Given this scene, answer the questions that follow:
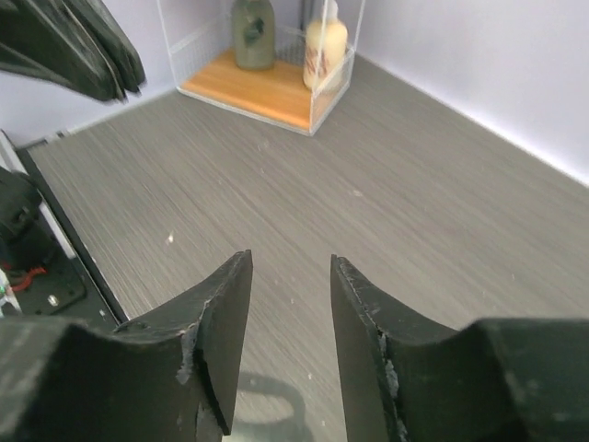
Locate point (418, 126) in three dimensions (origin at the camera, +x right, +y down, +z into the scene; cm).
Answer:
(23.7, -18.2, 69.5)

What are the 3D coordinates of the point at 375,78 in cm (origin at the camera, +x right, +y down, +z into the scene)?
(17.6, -31.3, 79.2)

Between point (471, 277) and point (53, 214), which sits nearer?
point (471, 277)

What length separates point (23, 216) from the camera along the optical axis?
396mm

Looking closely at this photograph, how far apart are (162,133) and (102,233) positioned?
227mm

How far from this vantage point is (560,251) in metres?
0.53

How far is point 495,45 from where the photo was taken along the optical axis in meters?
0.63

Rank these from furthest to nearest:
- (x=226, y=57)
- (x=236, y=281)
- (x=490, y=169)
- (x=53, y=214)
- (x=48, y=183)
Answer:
(x=226, y=57) > (x=490, y=169) > (x=48, y=183) > (x=53, y=214) > (x=236, y=281)

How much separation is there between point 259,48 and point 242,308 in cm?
71.3

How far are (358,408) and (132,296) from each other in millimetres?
439

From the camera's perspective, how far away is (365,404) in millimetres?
76

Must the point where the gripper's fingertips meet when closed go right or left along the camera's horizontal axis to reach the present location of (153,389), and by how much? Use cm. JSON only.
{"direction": "left", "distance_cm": 1.9}

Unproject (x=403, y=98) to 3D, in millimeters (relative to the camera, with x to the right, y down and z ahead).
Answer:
(225, -257, 752)

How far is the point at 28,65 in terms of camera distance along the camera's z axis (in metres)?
0.13

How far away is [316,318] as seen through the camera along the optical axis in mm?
452

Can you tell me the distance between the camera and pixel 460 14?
651 millimetres

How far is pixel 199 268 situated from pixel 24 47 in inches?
15.12

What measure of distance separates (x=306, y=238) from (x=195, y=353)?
0.46 metres

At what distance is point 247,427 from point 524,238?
47.2cm

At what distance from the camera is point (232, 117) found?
0.69 meters

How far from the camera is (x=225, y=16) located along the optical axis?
774 mm

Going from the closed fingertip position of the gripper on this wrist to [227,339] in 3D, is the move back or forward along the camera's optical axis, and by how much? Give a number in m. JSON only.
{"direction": "back", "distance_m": 0.051}

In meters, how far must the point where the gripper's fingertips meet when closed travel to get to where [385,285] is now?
0.36

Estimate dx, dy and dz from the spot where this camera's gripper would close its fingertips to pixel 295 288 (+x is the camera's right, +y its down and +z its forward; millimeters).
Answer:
(3, 72, 326)

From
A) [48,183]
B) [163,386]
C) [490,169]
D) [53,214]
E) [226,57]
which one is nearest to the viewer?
[163,386]

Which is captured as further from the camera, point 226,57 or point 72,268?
point 226,57

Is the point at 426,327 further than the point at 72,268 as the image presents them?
No
